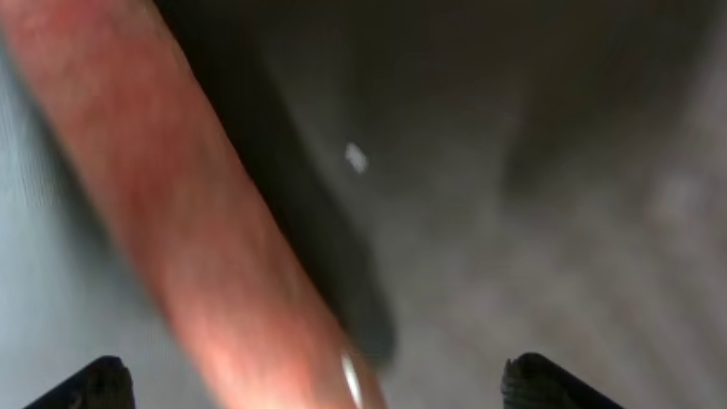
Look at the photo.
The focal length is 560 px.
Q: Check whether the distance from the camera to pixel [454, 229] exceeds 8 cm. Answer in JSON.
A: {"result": true}
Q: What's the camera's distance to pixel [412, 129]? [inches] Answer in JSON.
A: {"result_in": 4.1}
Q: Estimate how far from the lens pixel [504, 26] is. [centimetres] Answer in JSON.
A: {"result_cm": 10.0}
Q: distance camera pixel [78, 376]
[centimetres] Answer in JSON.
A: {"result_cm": 8.0}
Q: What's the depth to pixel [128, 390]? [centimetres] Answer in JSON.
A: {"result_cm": 9.3}
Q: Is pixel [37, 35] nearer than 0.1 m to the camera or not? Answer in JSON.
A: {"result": true}
